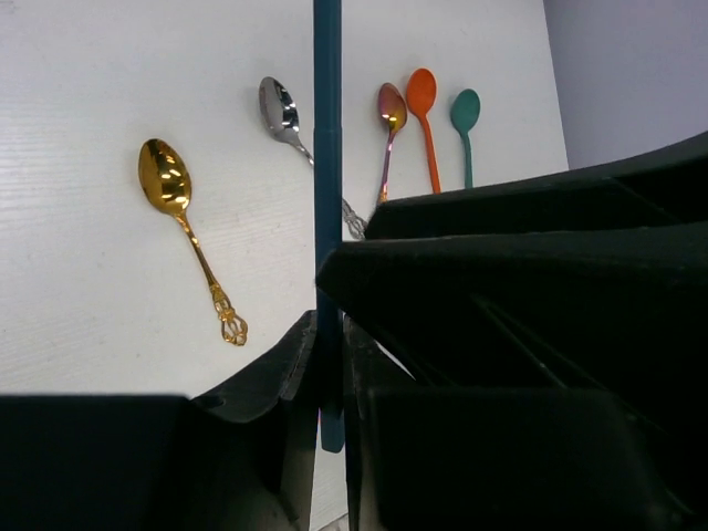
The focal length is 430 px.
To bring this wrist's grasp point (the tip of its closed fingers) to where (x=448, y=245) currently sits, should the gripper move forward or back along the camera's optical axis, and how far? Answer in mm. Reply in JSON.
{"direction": "back", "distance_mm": 67}

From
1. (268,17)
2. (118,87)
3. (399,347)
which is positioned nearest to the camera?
(399,347)

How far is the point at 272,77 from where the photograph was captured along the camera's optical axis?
33.8 cm

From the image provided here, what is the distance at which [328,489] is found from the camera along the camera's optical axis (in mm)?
378

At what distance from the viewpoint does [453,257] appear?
0.08m

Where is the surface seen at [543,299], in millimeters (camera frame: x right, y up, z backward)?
(34, -5, -74)

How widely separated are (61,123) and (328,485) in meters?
0.35

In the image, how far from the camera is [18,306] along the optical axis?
26.4 cm

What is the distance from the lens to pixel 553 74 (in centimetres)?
59.3

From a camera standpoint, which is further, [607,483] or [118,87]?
[118,87]

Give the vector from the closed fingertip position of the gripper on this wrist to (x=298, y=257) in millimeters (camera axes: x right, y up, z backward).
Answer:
(-38, 30, -220)

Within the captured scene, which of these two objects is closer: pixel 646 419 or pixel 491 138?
pixel 646 419

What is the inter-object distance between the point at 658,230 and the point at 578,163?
661mm

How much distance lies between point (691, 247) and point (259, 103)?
1.131 feet

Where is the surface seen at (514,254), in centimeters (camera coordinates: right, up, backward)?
(2.9, 0.3, -7.5)

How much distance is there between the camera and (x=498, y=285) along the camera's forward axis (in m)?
0.08

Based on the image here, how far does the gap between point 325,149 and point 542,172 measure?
0.52 metres

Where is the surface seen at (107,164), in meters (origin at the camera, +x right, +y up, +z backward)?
(-0.165, 0.074, -0.293)

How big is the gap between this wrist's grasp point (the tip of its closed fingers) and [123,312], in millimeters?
210

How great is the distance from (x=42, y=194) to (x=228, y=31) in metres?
0.19

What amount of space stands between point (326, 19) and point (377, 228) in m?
0.06

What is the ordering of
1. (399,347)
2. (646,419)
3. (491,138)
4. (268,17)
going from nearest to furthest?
(646,419) → (399,347) → (268,17) → (491,138)

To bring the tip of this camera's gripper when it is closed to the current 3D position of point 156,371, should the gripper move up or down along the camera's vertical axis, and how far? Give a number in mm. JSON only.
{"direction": "down", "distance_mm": 53}

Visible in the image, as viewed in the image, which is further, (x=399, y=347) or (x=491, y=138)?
(x=491, y=138)

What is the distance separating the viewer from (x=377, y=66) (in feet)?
1.38

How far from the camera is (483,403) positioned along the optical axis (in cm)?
3.4

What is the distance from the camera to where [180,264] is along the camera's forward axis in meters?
0.32
